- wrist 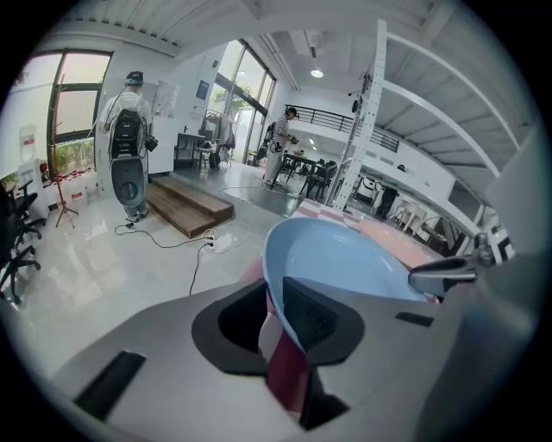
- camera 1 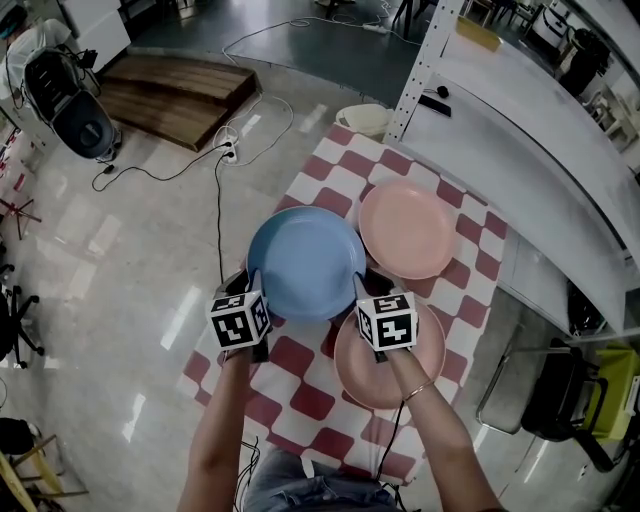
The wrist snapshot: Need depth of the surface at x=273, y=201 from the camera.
1.92 meters

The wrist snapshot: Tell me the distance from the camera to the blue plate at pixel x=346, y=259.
0.20 meters

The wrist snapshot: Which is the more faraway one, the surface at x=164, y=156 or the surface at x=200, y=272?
the surface at x=164, y=156

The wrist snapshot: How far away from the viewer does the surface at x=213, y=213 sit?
1.39 meters

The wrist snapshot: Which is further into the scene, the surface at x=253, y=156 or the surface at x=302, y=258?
the surface at x=253, y=156

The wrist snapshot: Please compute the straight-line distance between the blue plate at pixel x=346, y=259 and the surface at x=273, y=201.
1.75 meters

